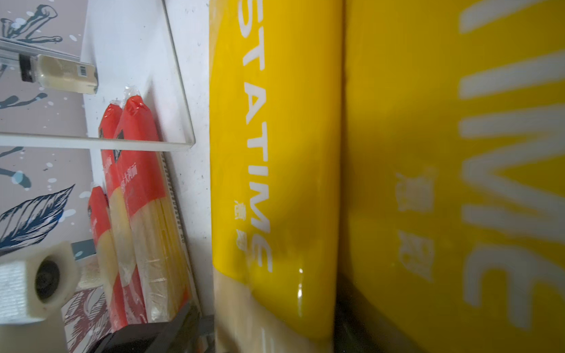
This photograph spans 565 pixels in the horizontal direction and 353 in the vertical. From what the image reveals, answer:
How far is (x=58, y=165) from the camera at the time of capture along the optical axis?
548 millimetres

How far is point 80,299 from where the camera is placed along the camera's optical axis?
521 mm

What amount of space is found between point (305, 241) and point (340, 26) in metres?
0.06

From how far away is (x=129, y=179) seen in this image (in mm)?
211

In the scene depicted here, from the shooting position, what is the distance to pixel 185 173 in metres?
0.20

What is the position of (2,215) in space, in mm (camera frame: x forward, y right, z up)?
(462, -629, -82)

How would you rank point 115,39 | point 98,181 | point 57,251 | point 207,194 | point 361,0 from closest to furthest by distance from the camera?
point 361,0
point 57,251
point 207,194
point 115,39
point 98,181

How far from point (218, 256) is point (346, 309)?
69 mm

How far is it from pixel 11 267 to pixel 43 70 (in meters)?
0.45

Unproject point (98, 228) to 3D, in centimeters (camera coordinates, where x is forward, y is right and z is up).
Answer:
(40.0, -34.5, -9.1)

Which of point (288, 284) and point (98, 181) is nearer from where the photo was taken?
point (288, 284)

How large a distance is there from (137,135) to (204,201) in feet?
0.33

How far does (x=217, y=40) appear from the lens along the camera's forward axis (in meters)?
0.11

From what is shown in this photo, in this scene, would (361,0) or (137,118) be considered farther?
(137,118)

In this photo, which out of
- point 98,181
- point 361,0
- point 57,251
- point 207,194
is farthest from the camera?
point 98,181

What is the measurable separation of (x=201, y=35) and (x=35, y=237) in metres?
0.66

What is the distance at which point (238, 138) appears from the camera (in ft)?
0.31

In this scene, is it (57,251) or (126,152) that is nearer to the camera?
(57,251)

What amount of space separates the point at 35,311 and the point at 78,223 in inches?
24.33

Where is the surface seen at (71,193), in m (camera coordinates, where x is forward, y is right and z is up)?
(0.555, -0.553, -0.043)

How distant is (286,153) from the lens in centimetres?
7.4

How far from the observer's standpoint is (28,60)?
35.0 centimetres

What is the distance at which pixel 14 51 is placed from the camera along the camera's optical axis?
512mm
